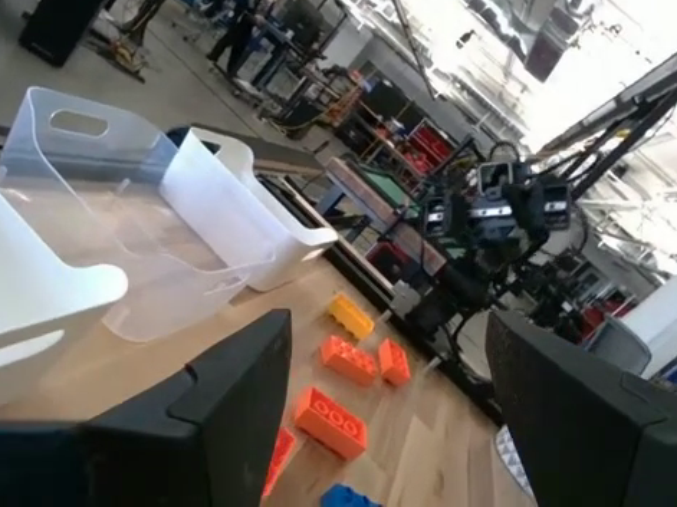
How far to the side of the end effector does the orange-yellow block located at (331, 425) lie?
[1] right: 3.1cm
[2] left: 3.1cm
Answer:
[2]
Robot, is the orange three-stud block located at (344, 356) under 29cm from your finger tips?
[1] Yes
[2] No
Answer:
[2]
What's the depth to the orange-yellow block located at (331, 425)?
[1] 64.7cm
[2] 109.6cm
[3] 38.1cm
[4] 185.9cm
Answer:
[3]
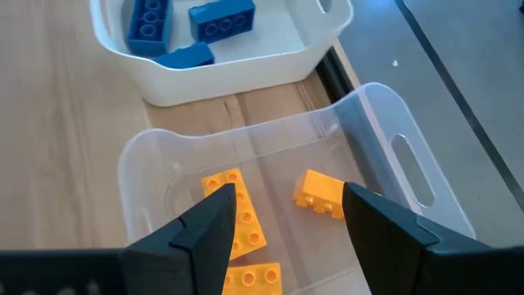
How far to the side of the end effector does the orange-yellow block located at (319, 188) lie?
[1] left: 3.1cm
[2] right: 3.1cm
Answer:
[2]
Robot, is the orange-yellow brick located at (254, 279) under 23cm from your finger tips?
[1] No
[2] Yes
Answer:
[2]
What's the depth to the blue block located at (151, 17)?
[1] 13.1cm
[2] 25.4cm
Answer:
[2]
